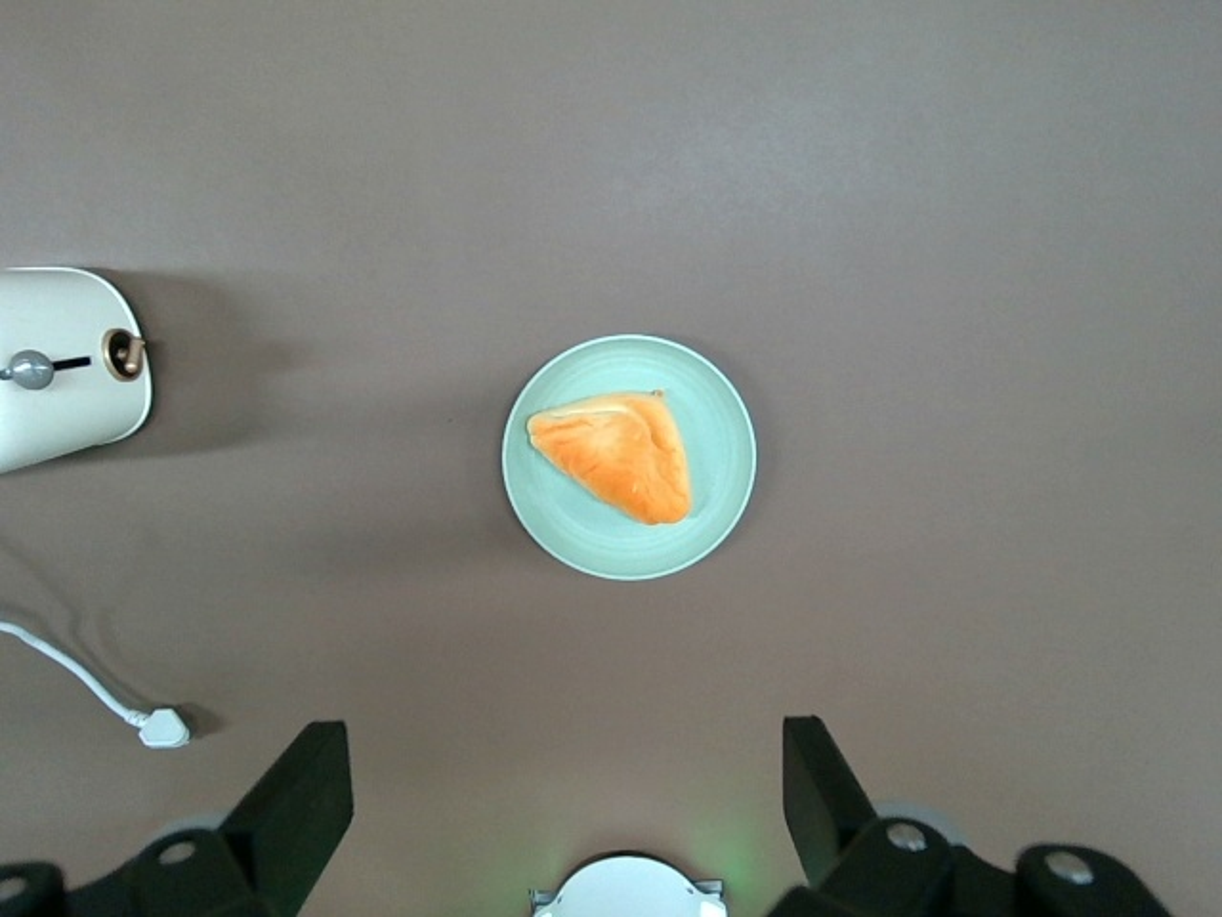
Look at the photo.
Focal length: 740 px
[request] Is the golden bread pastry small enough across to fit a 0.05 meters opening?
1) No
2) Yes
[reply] 1
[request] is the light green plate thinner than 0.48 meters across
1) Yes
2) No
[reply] 1
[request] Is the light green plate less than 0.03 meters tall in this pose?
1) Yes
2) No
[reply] 1
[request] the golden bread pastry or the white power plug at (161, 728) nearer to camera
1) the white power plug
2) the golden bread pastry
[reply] 2
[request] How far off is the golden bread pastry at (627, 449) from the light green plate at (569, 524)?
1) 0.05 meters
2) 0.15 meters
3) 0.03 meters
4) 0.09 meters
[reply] 4
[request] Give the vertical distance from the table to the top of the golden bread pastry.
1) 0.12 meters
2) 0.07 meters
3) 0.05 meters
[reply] 3
